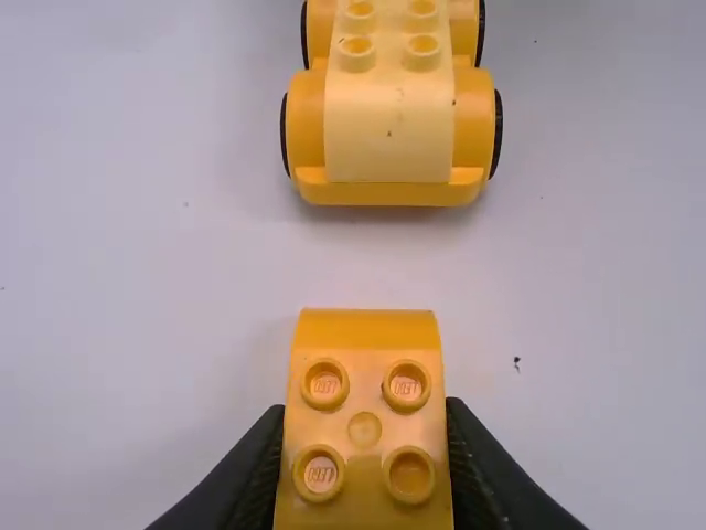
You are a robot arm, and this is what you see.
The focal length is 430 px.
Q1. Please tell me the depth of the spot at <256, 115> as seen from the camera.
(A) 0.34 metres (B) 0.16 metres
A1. B

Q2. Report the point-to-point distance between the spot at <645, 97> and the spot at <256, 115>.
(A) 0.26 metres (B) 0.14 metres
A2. B

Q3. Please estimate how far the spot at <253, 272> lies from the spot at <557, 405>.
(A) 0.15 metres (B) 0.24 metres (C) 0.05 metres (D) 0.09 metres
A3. D

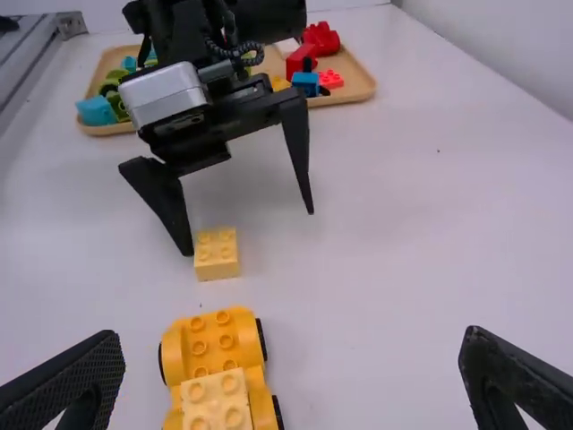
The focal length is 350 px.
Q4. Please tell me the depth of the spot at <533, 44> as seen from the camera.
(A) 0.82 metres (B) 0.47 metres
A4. B

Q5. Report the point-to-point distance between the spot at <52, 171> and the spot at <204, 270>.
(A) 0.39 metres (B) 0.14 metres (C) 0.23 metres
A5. C

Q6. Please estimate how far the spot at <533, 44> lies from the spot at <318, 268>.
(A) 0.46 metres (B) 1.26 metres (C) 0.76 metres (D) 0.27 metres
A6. A

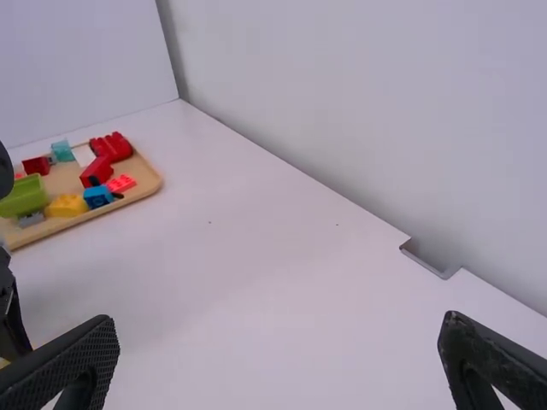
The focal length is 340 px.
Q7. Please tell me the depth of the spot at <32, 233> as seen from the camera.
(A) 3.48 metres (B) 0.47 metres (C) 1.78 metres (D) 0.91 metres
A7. B

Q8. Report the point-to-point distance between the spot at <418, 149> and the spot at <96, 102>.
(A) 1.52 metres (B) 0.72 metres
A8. B

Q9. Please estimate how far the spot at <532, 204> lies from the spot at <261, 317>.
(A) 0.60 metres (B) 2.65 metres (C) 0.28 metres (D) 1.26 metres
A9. C

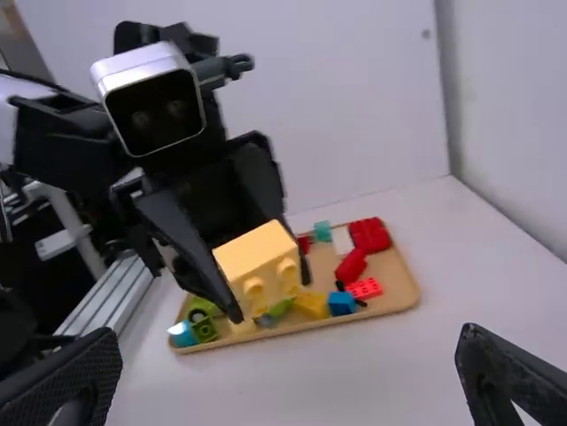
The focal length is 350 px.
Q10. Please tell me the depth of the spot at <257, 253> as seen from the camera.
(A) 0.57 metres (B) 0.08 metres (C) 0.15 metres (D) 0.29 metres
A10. C

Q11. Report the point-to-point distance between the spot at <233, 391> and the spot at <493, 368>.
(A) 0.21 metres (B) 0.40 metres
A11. B

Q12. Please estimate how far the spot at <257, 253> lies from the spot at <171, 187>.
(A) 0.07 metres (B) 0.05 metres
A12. A

